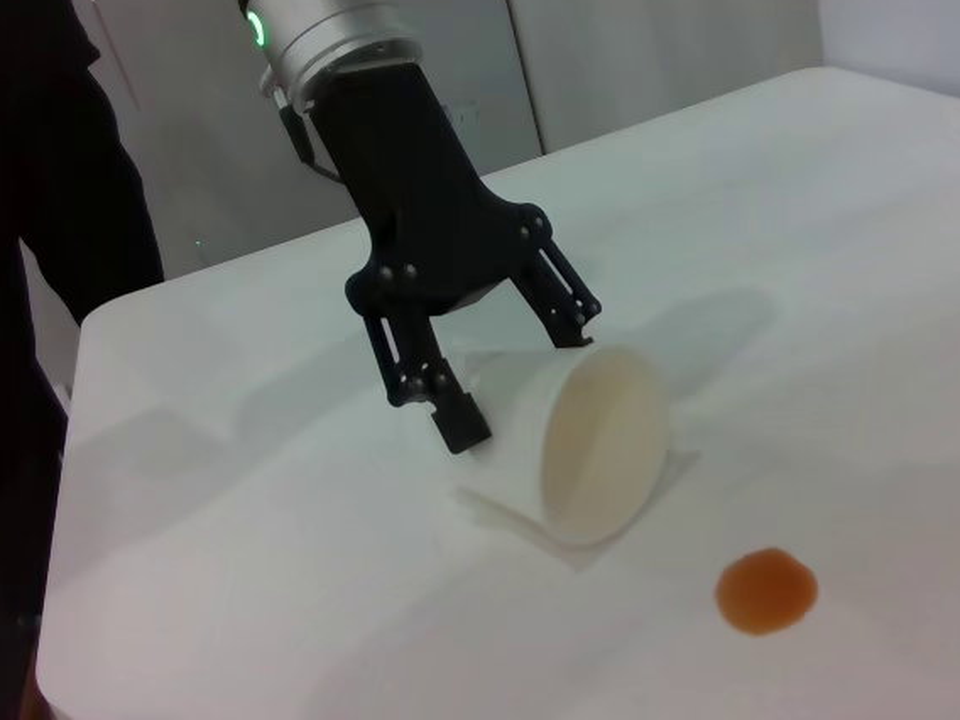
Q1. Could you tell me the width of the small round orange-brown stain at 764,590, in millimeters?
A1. 34 millimeters.

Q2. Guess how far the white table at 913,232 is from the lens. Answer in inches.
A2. 21.5 inches.

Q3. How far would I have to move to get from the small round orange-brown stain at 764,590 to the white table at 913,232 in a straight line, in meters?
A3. 0.278 meters.

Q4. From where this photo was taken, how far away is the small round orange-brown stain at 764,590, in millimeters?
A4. 339 millimeters.

